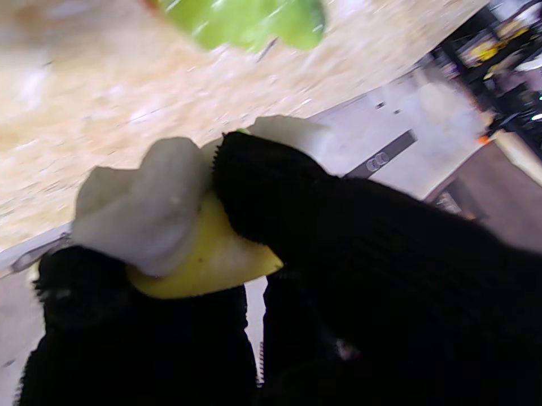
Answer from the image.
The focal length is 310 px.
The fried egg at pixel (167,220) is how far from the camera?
7.1 cm
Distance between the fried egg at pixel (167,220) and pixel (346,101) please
73.6 cm
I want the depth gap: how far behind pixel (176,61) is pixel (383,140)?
52.8 cm
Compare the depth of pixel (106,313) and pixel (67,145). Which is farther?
Pixel (67,145)
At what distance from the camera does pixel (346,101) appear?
73.9 cm
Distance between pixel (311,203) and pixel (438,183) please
81.7 cm
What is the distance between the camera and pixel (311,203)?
6.2 cm
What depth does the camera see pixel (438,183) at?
78.3 cm
